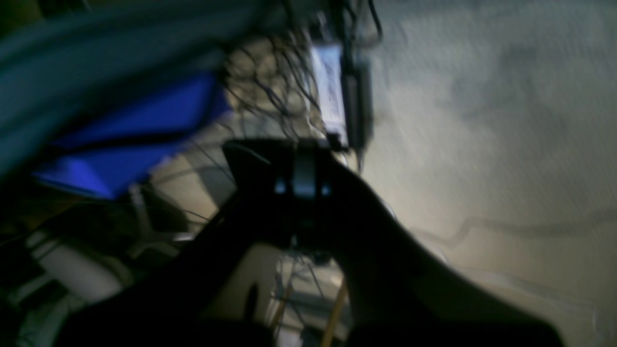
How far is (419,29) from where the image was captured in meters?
0.45

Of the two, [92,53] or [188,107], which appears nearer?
[92,53]

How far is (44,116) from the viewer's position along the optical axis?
13.3 centimetres

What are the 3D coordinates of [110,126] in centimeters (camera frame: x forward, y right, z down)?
(16.0, -12.1, -2.9)

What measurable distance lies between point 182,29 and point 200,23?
0.046ft

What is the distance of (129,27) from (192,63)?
4.0cm

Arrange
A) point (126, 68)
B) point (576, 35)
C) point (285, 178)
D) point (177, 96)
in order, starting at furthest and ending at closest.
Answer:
point (576, 35) > point (177, 96) > point (126, 68) > point (285, 178)

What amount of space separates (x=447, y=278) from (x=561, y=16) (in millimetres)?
523

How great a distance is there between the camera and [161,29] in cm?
16.5

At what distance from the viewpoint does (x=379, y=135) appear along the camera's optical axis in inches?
23.05

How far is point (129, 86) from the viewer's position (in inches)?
6.25

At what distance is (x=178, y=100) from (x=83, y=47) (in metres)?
0.06

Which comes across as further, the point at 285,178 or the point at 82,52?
the point at 82,52

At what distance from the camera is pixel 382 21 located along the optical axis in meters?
0.46

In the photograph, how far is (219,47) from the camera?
0.645 feet

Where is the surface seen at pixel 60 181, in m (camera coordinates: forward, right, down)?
(0.162, -0.154, 0.005)

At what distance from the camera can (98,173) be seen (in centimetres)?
15.9

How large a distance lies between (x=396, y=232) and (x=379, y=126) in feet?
1.76

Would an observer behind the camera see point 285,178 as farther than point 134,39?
No

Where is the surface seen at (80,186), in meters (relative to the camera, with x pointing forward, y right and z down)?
(0.163, -0.142, 0.008)

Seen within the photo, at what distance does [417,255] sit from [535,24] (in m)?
0.51

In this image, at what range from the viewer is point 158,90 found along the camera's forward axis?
6.98 inches

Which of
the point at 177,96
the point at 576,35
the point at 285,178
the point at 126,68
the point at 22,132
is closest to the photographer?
the point at 285,178
